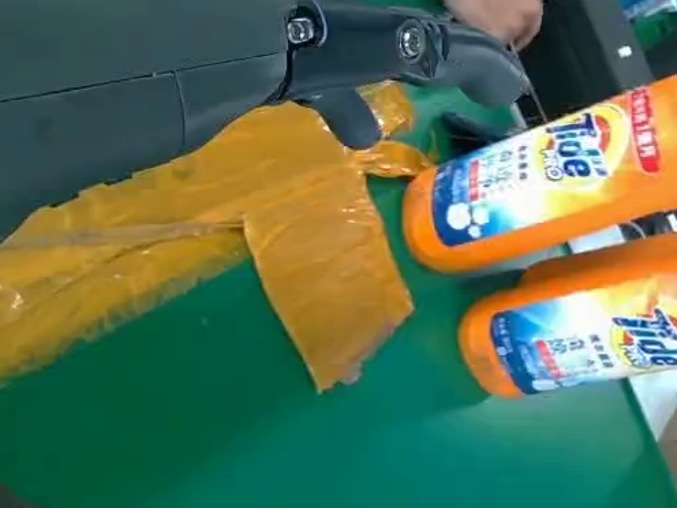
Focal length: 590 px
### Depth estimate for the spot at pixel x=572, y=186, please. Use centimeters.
About 39.9 cm

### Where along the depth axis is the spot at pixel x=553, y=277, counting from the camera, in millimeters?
About 462 mm

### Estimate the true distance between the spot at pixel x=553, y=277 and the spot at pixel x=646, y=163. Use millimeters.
About 122 mm

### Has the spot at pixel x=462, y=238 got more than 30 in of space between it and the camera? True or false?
False

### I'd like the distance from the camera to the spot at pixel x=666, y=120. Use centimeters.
About 36.8 cm

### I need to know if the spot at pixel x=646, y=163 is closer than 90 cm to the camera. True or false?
True

